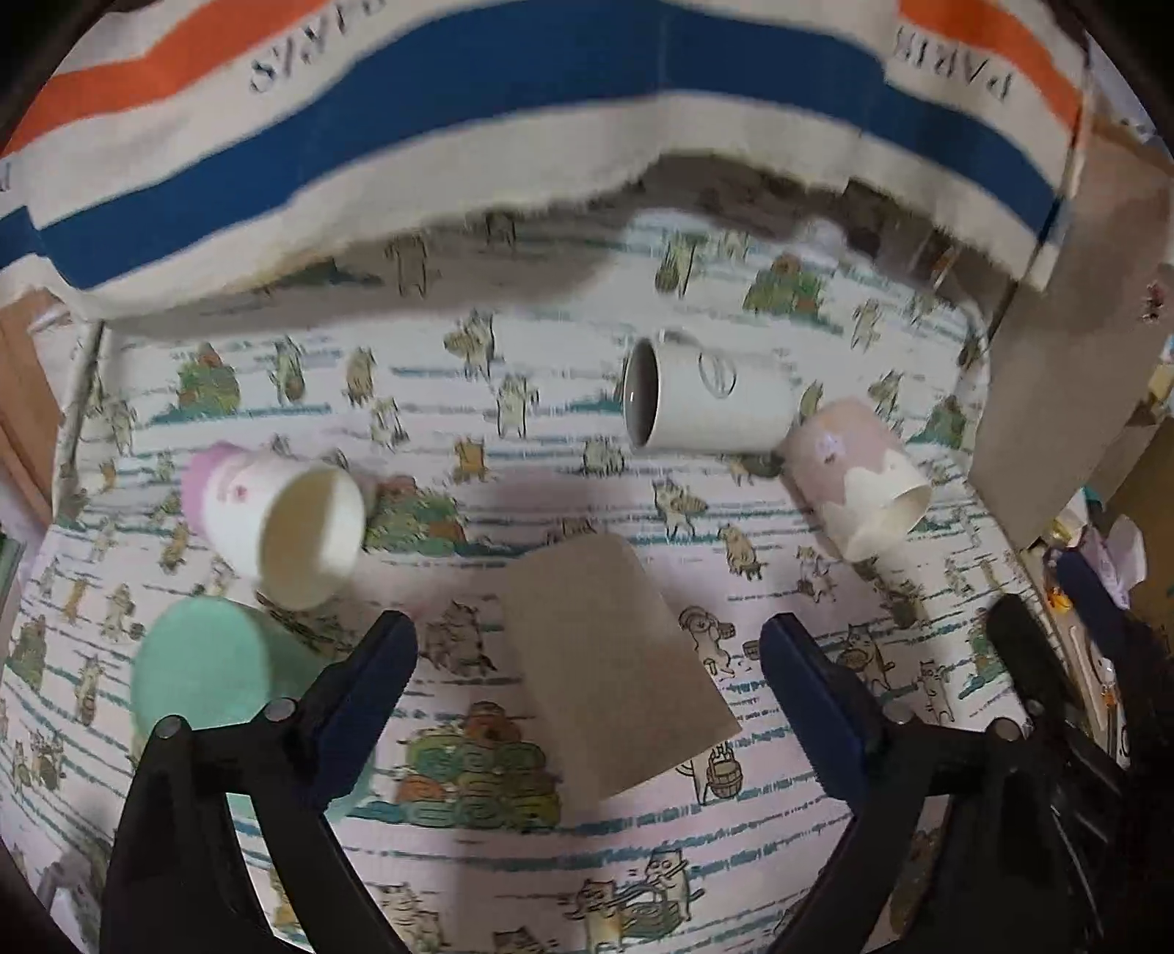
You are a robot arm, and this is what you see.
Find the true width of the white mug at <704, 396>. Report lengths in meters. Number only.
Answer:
0.074
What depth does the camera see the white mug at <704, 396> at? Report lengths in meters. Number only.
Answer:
0.283
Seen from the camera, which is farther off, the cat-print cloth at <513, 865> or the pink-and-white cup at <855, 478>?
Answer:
pink-and-white cup
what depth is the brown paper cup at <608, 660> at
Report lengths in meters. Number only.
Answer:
0.155
